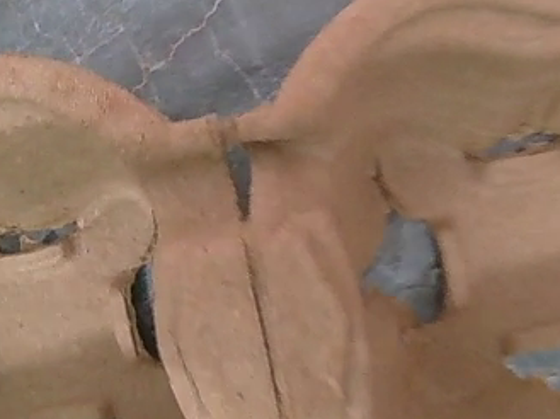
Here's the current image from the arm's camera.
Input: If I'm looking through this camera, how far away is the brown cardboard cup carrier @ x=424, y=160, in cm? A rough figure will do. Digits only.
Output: 14
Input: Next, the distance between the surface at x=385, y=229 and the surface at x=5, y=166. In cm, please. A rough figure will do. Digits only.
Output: 8
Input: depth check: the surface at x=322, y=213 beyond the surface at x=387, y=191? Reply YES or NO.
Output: NO
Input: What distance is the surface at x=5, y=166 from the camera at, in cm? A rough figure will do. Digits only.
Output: 12
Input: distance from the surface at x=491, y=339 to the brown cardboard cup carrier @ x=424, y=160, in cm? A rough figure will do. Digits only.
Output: 4
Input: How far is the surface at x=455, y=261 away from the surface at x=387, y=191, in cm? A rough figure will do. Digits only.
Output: 2
